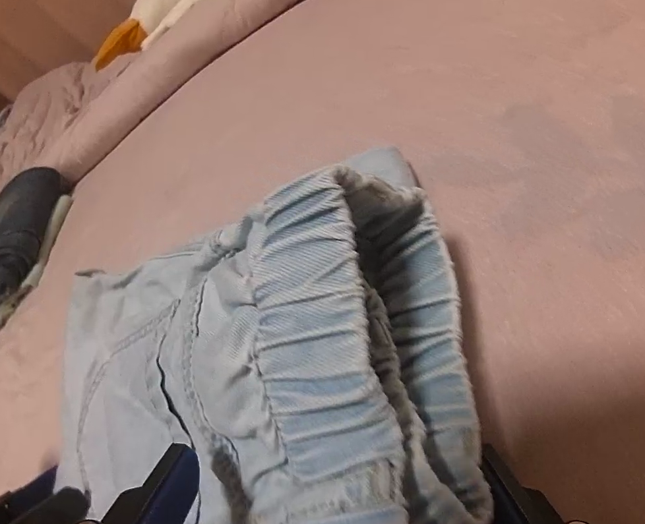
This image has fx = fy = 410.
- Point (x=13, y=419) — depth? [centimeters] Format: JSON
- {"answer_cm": 31.2}
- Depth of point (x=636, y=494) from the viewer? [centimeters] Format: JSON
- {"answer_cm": 6.4}
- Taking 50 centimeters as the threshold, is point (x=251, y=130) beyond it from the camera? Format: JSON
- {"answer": false}
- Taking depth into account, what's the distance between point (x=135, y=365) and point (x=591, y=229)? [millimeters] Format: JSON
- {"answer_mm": 180}
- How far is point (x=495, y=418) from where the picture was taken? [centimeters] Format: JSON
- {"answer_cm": 9.6}
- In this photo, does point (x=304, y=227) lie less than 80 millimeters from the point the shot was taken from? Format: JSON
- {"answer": false}
